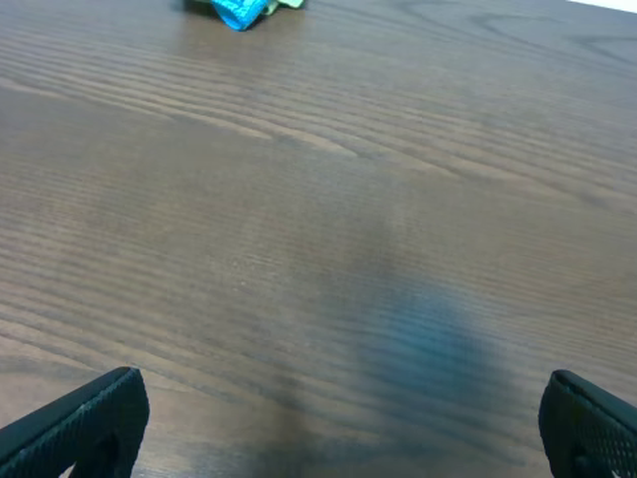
- what in-plane offset gets the end effector aligned with the blue cloth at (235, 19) in the wrist cam view
Reply in plain English.
- The planar move that aligns the end effector with the blue cloth is 9.2 cm to the left and 8.1 cm up.
- how far in front of the tool tip is the blue cloth, along the approach
Reply in plain English.
- The remaining forward travel before the fingers are even with the blue cloth is 35.2 cm.
